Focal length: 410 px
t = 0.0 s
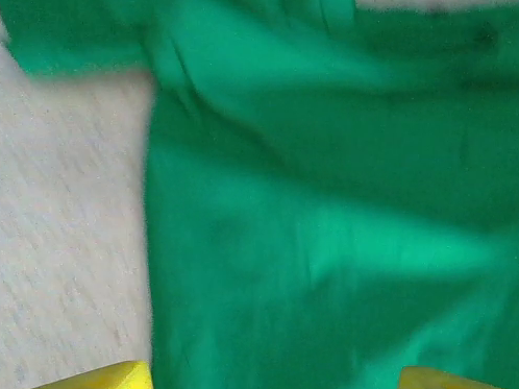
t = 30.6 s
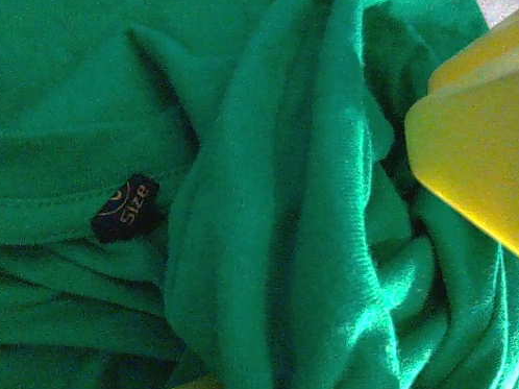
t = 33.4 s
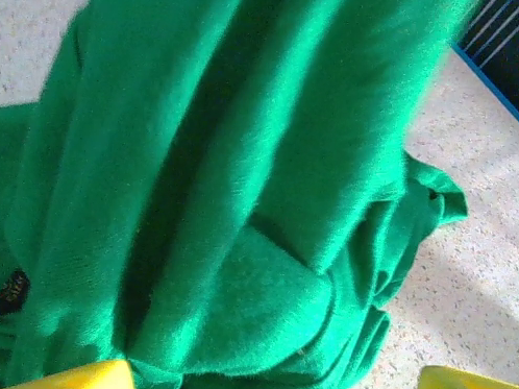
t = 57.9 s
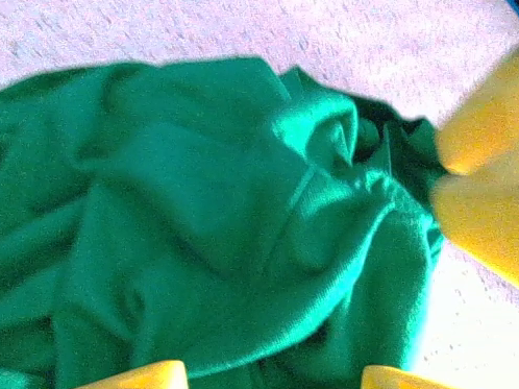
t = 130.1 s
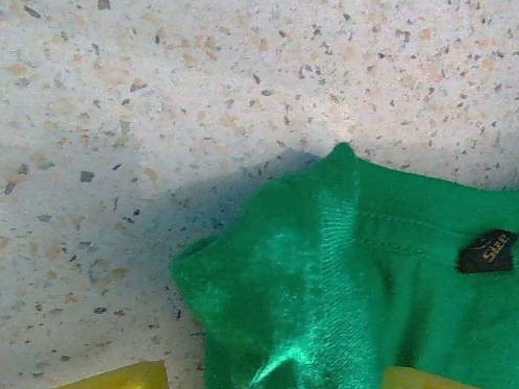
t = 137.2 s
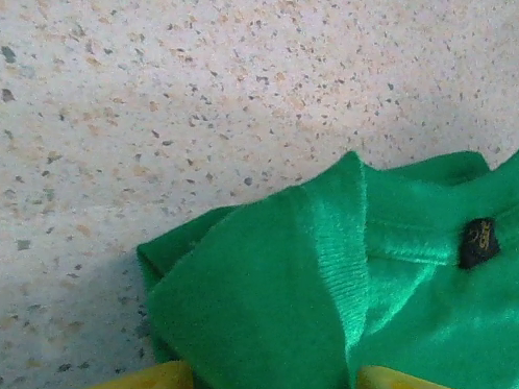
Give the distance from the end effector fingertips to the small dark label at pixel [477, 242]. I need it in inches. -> Approximately 3.8 inches.
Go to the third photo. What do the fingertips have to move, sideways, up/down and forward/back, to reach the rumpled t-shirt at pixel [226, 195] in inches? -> Move the gripper 0.4 inches left, 1.7 inches up and 0.5 inches forward.
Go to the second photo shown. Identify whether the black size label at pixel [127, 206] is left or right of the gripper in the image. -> Left.
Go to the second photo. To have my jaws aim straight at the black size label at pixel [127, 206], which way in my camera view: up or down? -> Shift up, then it points at the black size label at pixel [127, 206].
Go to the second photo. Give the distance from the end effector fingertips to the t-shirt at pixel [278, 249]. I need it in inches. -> Distance is 1.6 inches.
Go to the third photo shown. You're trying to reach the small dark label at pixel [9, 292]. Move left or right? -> Looks like left.
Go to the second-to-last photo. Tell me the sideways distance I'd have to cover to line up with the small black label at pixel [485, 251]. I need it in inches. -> I'd say 2.6 inches right.
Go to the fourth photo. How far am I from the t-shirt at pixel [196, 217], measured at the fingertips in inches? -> 2.2 inches from the fingertips.
